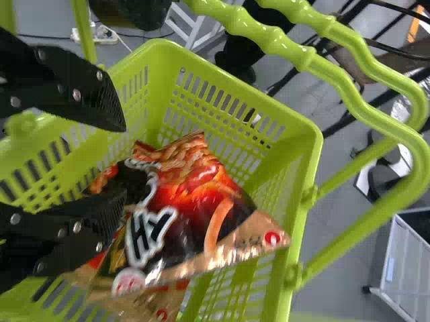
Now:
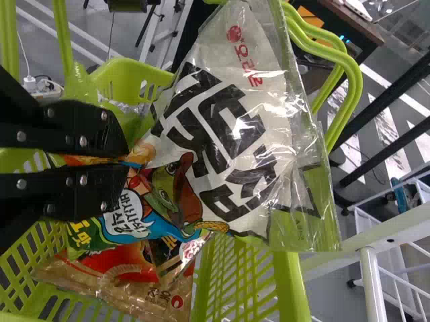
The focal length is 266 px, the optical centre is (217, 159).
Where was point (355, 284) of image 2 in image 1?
[370, 292]
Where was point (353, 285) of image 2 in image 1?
[368, 291]
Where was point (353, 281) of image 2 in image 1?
[369, 288]
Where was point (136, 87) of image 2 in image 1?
[173, 73]
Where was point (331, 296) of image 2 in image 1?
[342, 296]
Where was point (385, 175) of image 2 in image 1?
out of view
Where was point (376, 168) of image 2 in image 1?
out of view
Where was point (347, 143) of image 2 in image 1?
hidden
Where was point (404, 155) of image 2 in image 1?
out of view
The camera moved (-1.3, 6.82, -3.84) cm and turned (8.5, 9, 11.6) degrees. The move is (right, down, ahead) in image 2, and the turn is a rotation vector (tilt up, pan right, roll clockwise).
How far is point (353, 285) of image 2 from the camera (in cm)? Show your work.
Match in image 1: (368, 291)
Lens distortion: small
Corrected for the turn = (368, 291) rotated by (-8.5, -9, -11.6) degrees = (353, 300)
Parallax in y = 300 - 285 = 15 px
Pixels from centre = 300 - 159 = 141 px
Depth = (focal length · move down - pixels from centre · move ahead) / parallax = (266 · 6.82 - 141 · (-3.84)) / 15 = (1814.12 - (-541.44)) / 15 = 2355.56 / 15 = 157.0 cm
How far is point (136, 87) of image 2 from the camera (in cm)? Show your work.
Match in image 1: (173, 73)
Lens distortion: small
Corrected for the turn = (173, 73) rotated by (-8.5, -9, -11.6) degrees = (118, 127)
Parallax in y = 127 - 87 = 40 px
Pixels from centre = 127 - 159 = -32 px
Depth = (focal length · move down - pixels from centre · move ahead) / parallax = (266 · 6.82 - (-32) · (-3.84)) / 40 = (1814.12 - 122.88) / 40 = 1691.24 / 40 = 42.3 cm
